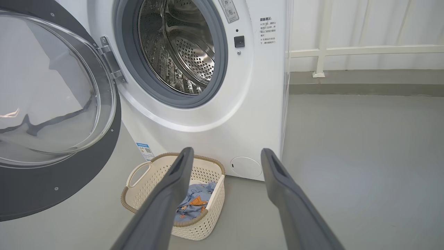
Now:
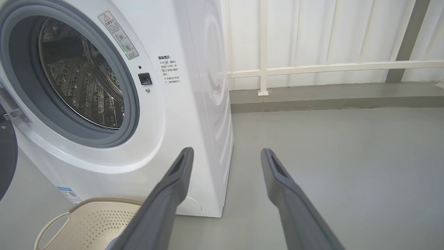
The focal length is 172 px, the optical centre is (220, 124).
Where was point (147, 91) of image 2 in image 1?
[239, 53]
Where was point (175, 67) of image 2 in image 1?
[274, 28]
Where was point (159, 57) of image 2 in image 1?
[260, 19]
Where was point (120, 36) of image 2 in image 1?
[226, 1]
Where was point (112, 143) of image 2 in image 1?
[193, 104]
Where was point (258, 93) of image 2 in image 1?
[313, 75]
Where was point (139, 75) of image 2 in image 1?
[235, 38]
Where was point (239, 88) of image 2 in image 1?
[292, 69]
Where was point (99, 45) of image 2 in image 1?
[204, 10]
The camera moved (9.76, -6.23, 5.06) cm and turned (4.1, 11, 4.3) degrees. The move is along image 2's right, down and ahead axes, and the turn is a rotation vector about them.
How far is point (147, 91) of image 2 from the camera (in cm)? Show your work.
In image 1: (239, 53)
Lens distortion: small
With the camera's turn undone = (239, 53) rotated by (-4.1, -11, -4.3) degrees = (201, 67)
Parallax in x = 201 - 147 = 54 px
Pixels from centre = 201 - 220 = -19 px
Depth = (focal length · move right - pixels from centre · move ahead) / parallax = (172 · 9.76 - (-19) · 5.06) / 54 = (1678.72 - (-96.14)) / 54 = 1774.86 / 54 = 32.9 cm
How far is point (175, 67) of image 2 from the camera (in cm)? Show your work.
In image 1: (274, 28)
Lens distortion: small
With the camera's turn undone = (274, 28) rotated by (-4.1, -11, -4.3) degrees = (232, 44)
Parallax in x = 232 - 175 = 57 px
Pixels from centre = 232 - 220 = 12 px
Depth = (focal length · move right - pixels from centre · move ahead) / parallax = (172 · 9.76 - 12 · 5.06) / 57 = (1678.72 - 60.72) / 57 = 1618 / 57 = 28.4 cm
